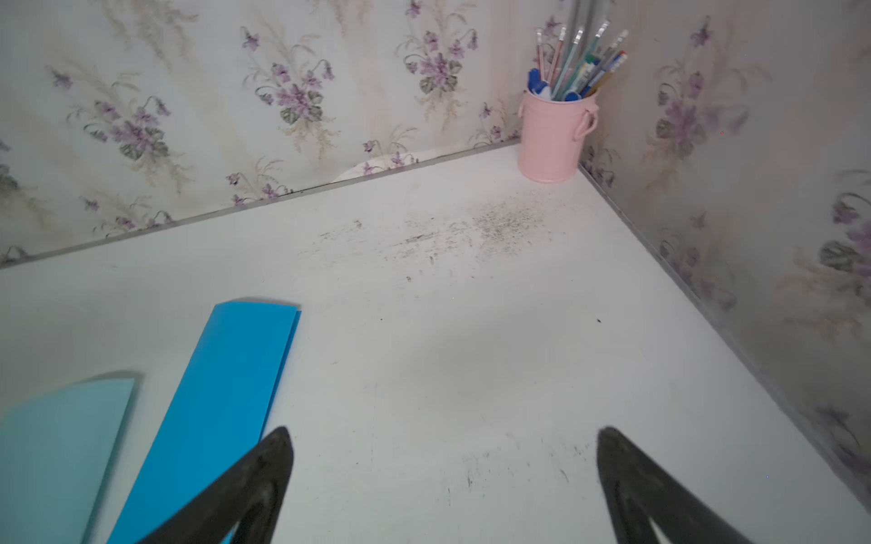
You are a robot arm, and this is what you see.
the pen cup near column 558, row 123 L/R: right
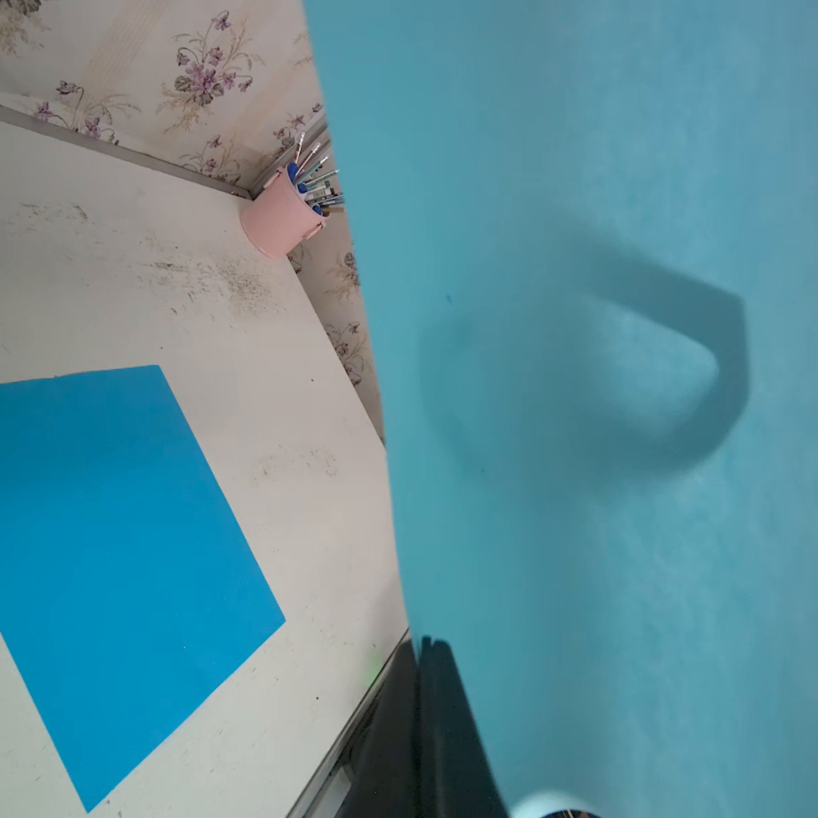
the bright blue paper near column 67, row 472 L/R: left
